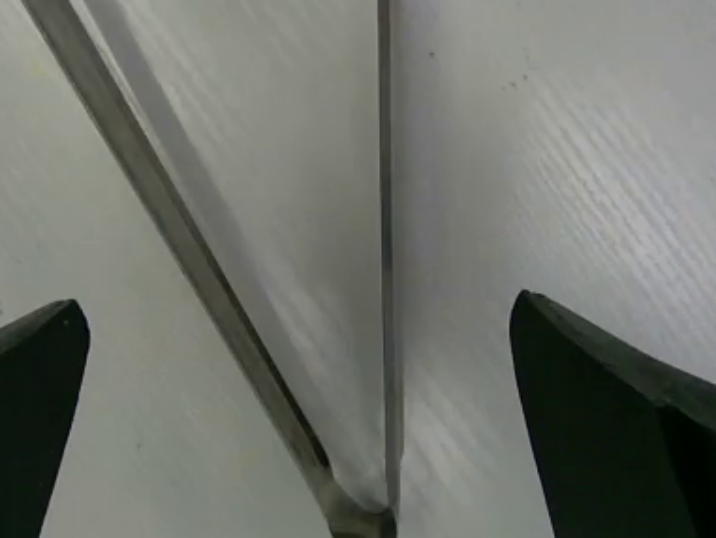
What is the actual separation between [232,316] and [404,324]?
48 millimetres

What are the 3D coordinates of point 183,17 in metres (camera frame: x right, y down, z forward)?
(-0.045, -0.065, 0.187)

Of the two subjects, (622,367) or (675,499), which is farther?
(622,367)

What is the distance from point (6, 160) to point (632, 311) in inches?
6.90

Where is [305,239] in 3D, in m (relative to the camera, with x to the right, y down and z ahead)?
(-0.014, -0.008, 0.201)

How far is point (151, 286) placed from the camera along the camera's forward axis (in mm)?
208

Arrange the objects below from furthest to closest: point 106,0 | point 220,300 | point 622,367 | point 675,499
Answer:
point 220,300
point 106,0
point 622,367
point 675,499

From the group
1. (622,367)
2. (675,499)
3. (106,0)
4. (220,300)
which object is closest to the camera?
(675,499)

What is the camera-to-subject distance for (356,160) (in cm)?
19.4

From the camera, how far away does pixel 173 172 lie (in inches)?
7.84

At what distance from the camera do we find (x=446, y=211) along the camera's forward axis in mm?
196

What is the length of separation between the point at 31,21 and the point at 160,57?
37 mm

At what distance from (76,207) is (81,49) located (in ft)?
0.143

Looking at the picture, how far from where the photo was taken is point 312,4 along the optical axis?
18.4 cm

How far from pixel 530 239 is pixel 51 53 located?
0.137 metres

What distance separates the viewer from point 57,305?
0.137 metres

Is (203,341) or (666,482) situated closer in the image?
(666,482)

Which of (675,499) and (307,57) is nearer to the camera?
(675,499)

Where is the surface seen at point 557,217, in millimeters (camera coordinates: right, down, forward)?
(51, -14, 195)

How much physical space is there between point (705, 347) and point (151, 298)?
151mm

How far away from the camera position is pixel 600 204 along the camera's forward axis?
0.193 m

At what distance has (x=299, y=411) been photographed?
21.6 cm

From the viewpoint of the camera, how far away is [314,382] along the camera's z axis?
0.698 feet
